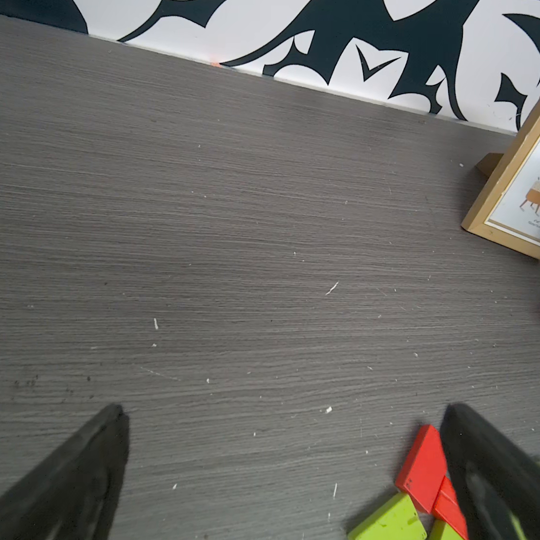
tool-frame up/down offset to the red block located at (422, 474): Down: 21.4 cm
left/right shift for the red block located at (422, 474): Right: 12.5 cm
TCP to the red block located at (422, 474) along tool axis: 10.7 cm
